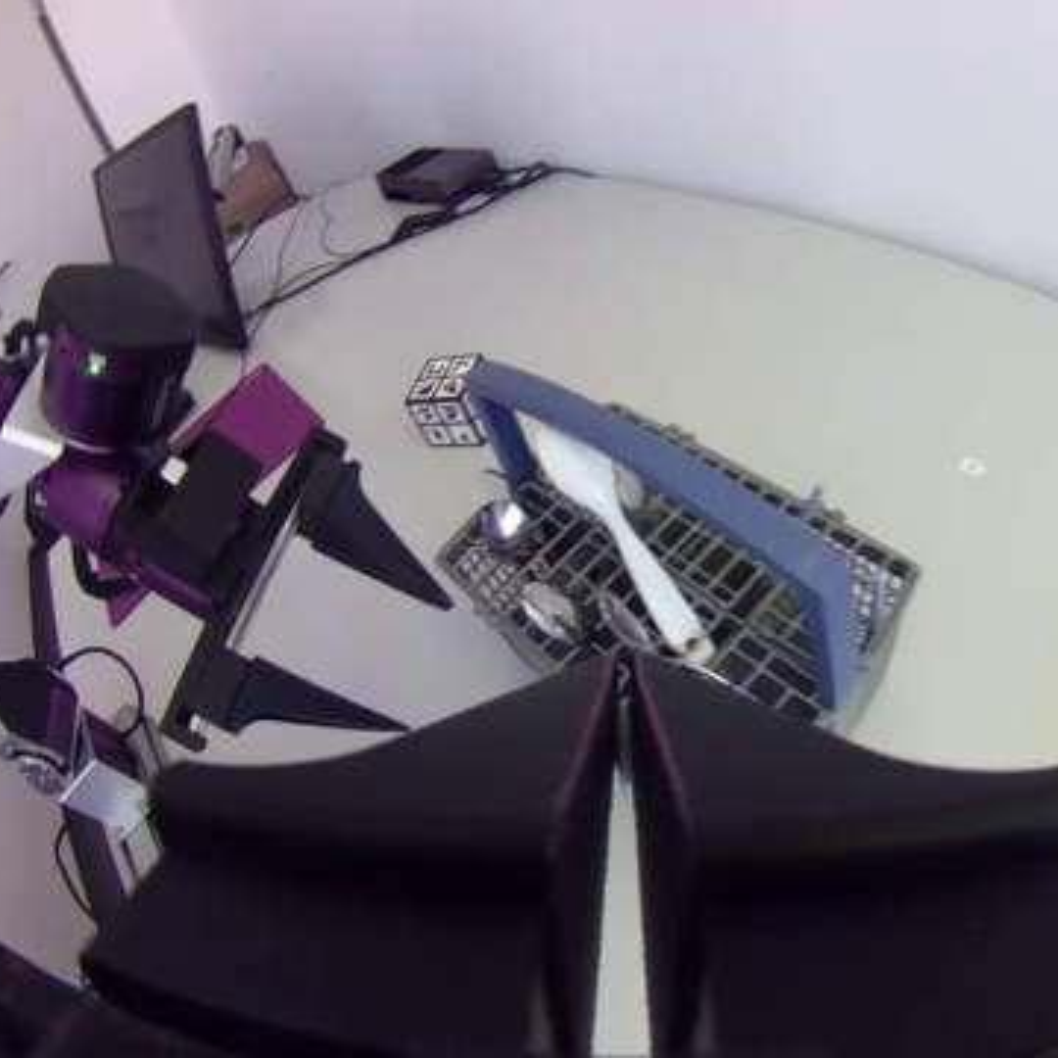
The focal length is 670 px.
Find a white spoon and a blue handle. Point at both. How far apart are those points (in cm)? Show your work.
White spoon: at (577, 468), depth ≈ 27.8 cm
Blue handle: at (512, 392), depth ≈ 28.9 cm
Gap in the image plane ≈ 4.5 cm
Depth gap = 28.9 - 27.8 = 1.1 cm
Distance = √(gap in the image plane² + depth gap²) = √(4.5² + 1.1²) = 4.6 cm
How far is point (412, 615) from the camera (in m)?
0.493
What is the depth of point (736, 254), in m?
0.710
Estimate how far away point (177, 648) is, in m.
0.529
